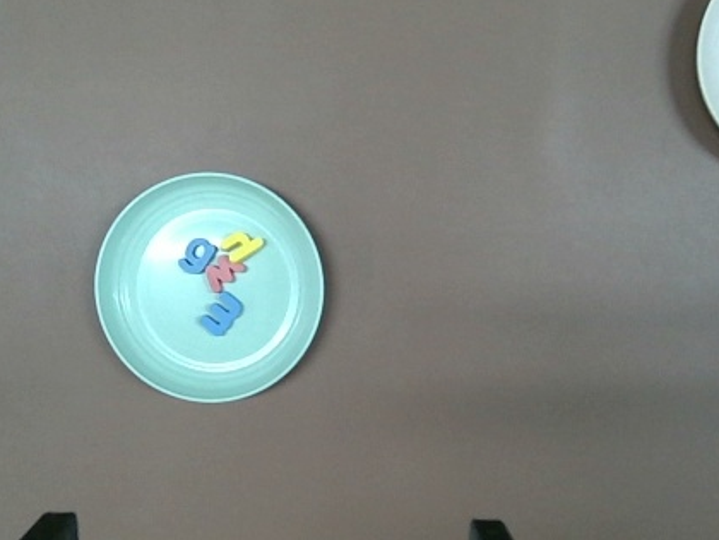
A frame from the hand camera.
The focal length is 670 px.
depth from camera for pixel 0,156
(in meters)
0.583 meters
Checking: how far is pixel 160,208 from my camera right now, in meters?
0.579 meters
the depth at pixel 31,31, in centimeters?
58.1 centimeters
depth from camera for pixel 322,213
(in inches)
23.6 inches
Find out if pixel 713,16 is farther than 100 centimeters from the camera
No
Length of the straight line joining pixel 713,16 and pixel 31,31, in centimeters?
59.2 centimeters
